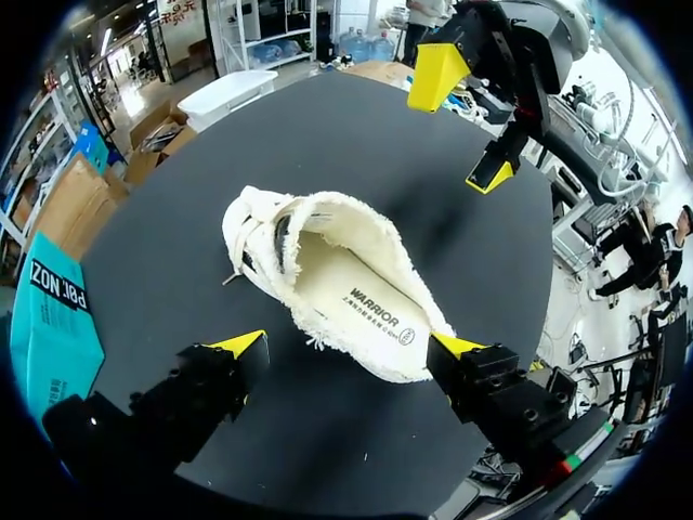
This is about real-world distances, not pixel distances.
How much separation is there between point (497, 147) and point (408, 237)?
0.486 feet

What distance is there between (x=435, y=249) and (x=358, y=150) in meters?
0.195

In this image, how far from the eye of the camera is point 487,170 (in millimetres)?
145

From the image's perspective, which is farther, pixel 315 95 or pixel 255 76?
pixel 255 76

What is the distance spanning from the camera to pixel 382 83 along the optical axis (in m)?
0.488

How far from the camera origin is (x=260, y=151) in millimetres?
324

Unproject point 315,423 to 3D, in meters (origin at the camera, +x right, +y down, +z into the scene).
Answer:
(-0.031, 0.157, 0.170)

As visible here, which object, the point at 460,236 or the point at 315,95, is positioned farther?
the point at 315,95

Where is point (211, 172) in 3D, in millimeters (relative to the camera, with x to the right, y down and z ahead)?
(-218, -130, 301)

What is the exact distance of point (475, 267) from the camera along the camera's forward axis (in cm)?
25.2

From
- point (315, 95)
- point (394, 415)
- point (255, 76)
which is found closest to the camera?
point (394, 415)

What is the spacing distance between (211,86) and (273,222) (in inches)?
40.52

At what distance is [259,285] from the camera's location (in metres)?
0.219

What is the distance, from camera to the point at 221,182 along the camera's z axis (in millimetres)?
291

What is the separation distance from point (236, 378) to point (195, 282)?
20.2 cm

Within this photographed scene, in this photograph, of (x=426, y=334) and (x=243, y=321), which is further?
(x=243, y=321)

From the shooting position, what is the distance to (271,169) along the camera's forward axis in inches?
11.97

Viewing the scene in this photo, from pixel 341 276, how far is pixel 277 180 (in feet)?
0.570

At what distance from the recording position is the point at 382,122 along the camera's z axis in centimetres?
38.0

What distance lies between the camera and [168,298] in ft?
0.686

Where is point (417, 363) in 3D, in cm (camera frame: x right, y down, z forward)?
(5.5, 8.8, 16.4)

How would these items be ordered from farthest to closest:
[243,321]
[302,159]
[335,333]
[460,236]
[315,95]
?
[315,95], [302,159], [460,236], [243,321], [335,333]

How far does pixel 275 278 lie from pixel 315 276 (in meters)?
0.078
